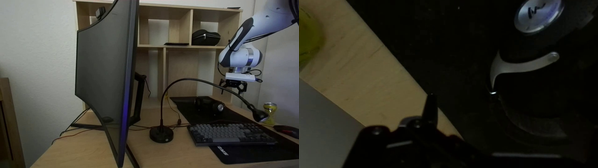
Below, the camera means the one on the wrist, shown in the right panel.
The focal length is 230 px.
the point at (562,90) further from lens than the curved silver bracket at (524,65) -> yes
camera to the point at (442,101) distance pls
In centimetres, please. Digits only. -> 33.5
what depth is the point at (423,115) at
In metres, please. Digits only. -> 0.127
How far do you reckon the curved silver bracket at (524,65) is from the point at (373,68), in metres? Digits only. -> 0.196
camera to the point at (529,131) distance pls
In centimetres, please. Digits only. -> 28.8
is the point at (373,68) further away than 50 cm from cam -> no
